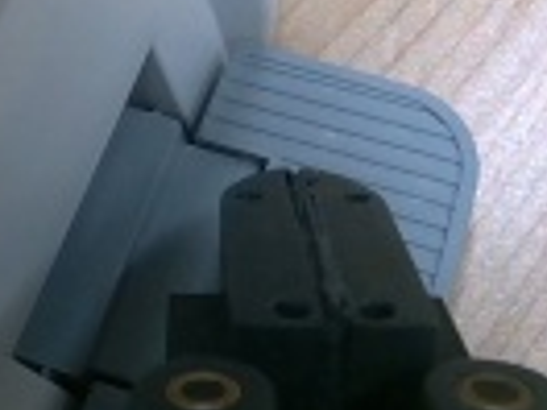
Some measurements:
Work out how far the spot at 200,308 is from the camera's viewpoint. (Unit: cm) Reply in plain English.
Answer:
Estimated at 8.4cm.
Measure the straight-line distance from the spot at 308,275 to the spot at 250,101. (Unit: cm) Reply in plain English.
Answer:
They're about 4.3cm apart.
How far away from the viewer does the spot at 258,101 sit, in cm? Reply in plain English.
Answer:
I'd say 12.1cm.
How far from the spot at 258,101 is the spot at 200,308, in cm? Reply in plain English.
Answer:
That's roughly 4.4cm.
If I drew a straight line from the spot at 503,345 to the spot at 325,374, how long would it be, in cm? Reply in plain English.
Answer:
Close to 5.1cm.
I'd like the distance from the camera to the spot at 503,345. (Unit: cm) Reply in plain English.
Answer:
12.0cm, roughly.
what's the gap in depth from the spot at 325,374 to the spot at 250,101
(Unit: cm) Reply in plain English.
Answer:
The spot at 250,101 is farther by 4.4cm.
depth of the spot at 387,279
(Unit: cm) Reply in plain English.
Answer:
That's 8.2cm.
